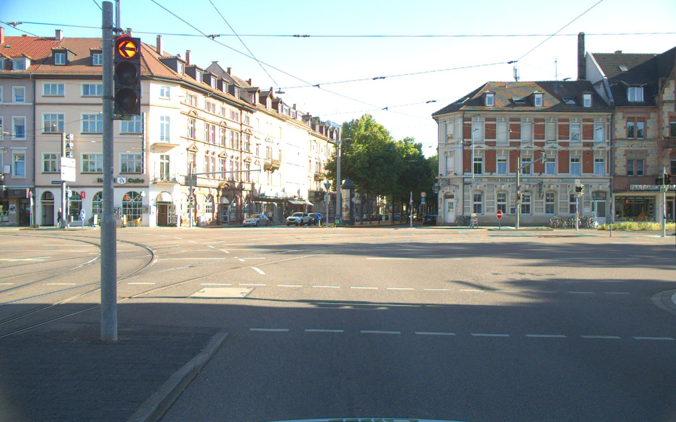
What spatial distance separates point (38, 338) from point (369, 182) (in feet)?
226

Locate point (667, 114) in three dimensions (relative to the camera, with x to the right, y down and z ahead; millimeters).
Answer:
(32830, -8993, 57702)

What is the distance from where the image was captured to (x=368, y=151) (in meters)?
68.4

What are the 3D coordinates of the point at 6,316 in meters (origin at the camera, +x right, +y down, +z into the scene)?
(-4.50, 1.39, 7.59)

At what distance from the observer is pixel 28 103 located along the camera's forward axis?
56938mm

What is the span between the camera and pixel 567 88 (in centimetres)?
6157

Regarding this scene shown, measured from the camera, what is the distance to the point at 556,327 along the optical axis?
295 inches

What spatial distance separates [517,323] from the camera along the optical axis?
7.70 m

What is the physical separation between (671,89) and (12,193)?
66504mm

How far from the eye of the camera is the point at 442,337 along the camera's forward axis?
6848 millimetres

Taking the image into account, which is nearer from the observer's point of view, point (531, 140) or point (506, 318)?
point (506, 318)

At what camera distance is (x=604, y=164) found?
5830 centimetres

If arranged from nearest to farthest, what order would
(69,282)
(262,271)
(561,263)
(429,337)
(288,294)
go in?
(429,337), (288,294), (69,282), (262,271), (561,263)

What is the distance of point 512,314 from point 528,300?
147cm

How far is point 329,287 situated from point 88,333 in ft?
15.8

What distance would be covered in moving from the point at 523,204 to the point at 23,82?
5211 cm

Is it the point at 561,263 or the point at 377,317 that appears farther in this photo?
the point at 561,263

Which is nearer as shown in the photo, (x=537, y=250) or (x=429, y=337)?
(x=429, y=337)

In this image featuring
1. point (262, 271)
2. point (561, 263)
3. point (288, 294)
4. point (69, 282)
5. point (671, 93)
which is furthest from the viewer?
point (671, 93)

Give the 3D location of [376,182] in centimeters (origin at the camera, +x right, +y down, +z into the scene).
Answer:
(428, -312, 7409)

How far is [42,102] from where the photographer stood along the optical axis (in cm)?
5699

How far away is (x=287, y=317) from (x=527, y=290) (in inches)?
205

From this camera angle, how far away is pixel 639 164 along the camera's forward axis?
58812 millimetres
